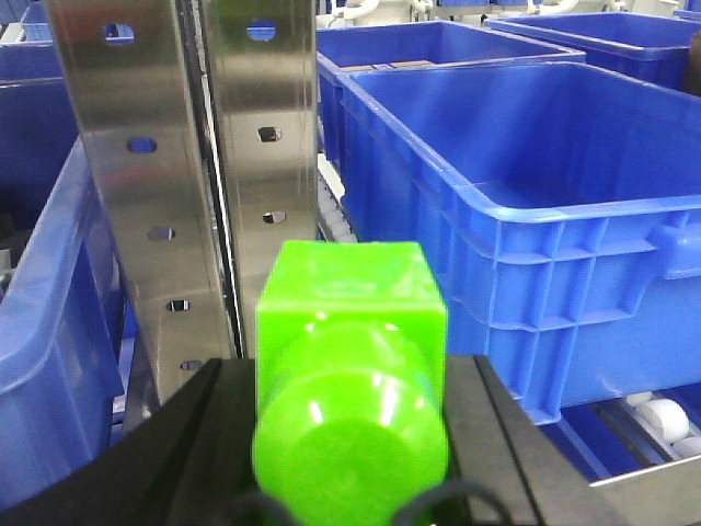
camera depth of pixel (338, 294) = 0.096 m
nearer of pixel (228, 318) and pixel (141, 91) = pixel (141, 91)
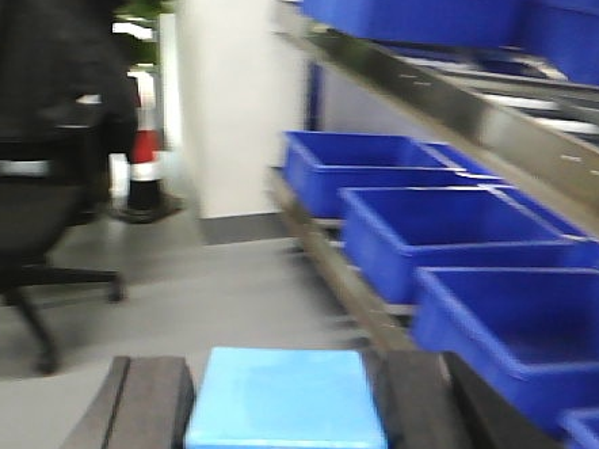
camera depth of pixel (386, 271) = 1.466 m
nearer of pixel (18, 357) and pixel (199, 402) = pixel (199, 402)
